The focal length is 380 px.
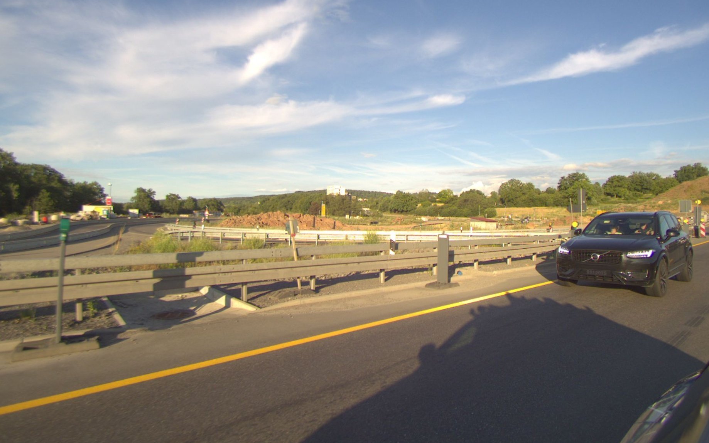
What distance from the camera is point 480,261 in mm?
13822

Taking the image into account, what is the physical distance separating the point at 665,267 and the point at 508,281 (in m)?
3.07

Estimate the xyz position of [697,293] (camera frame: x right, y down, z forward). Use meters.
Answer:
(7.10, 1.43, 7.95)

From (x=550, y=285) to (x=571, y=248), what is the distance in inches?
36.8

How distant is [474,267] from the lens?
1170 centimetres

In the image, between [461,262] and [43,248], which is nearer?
[461,262]

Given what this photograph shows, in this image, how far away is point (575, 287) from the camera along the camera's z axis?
339 inches

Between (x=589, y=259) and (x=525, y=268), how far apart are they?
3.83 meters

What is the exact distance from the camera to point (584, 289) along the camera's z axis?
8.37 m

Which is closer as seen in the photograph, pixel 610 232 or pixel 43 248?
pixel 610 232

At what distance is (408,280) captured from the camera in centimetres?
924

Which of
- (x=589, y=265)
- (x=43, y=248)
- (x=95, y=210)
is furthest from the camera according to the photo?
(x=95, y=210)

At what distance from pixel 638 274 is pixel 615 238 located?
813 millimetres

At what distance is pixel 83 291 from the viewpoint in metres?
5.24

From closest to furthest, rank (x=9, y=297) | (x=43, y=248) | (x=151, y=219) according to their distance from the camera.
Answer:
(x=9, y=297), (x=43, y=248), (x=151, y=219)

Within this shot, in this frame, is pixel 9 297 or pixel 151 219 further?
pixel 151 219

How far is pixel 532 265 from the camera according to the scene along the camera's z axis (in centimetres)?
1220

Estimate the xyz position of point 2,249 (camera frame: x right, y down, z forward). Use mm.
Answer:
(-18292, 1400, 19857)

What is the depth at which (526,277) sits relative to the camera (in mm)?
10202

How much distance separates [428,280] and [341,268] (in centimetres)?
224

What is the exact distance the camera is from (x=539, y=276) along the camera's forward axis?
10.3 metres

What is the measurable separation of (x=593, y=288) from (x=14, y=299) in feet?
33.0

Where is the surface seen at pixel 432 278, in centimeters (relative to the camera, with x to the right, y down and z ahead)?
(185, 131, 914)
